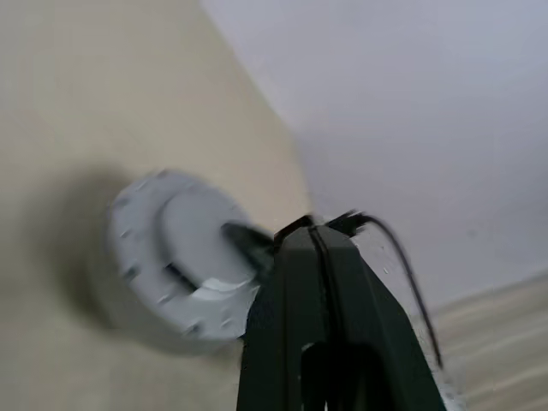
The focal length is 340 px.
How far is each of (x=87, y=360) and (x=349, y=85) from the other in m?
0.651

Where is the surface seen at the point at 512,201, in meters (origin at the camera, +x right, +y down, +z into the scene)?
(0.602, -0.011, 0.863)

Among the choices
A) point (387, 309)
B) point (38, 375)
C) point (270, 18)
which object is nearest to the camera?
point (387, 309)

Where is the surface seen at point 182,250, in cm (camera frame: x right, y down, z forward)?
(-3.4, 1.6, 12.6)

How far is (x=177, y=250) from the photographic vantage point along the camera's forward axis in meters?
0.113

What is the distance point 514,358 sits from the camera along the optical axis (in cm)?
90.0

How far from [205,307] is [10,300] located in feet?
0.228

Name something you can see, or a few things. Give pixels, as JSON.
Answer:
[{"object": "grey lid", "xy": [175, 249]}]

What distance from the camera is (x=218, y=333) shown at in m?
0.130

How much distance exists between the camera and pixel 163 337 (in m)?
0.128

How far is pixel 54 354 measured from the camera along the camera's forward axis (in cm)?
12.7

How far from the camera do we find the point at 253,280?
0.151 metres

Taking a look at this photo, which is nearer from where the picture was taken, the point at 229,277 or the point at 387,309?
the point at 387,309

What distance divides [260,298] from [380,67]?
0.680 metres

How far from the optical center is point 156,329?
0.125 meters

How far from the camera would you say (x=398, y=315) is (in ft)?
0.210

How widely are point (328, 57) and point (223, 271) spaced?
23.26 inches

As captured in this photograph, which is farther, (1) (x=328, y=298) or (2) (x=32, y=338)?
(2) (x=32, y=338)
